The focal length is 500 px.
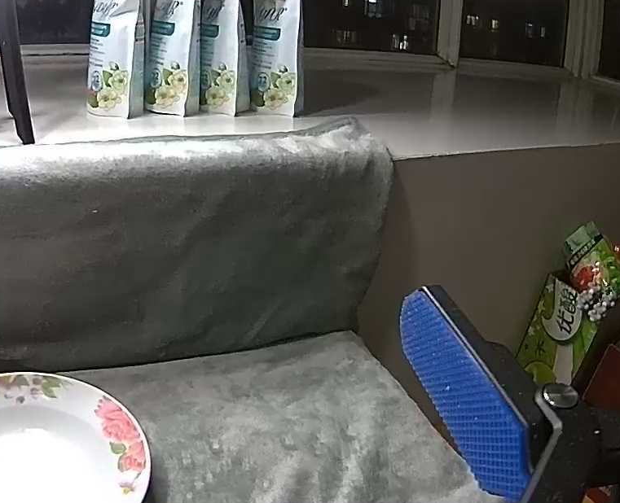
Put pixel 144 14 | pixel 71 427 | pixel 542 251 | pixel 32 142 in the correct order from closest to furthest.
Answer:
1. pixel 71 427
2. pixel 32 142
3. pixel 144 14
4. pixel 542 251

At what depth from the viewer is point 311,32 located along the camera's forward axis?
3.959ft

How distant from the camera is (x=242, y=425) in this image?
0.389m

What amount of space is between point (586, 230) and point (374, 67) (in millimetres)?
800

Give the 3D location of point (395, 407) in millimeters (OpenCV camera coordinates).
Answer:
(78, 136, 420)

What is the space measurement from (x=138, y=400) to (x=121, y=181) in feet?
0.603

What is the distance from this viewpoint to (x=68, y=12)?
3.022ft

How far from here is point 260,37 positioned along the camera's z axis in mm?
539

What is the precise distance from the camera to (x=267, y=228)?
0.425 meters

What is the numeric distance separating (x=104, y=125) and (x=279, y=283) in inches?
9.25

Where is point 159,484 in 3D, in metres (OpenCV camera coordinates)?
(-0.095, 0.172, 0.322)

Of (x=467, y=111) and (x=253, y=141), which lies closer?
(x=253, y=141)

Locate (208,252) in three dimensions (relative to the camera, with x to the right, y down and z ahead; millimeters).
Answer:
(-83, 1, 412)

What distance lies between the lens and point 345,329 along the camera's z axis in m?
0.517

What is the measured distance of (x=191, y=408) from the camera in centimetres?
39.7

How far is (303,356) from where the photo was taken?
474 mm

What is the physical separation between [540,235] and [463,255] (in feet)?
0.475

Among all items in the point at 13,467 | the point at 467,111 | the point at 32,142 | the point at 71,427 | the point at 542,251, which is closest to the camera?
the point at 13,467

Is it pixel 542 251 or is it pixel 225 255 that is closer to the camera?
pixel 225 255

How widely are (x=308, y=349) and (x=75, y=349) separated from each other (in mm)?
215

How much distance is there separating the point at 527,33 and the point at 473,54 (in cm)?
28.0

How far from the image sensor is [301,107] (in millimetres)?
582

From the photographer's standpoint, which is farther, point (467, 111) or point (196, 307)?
point (467, 111)
